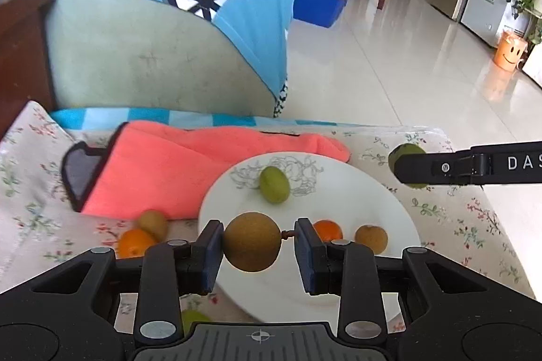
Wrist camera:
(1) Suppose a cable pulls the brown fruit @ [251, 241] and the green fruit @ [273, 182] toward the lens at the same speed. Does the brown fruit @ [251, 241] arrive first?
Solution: yes
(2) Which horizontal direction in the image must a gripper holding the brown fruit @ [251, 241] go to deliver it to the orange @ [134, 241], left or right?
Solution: left
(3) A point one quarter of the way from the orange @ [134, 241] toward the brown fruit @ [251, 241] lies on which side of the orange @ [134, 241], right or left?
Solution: right
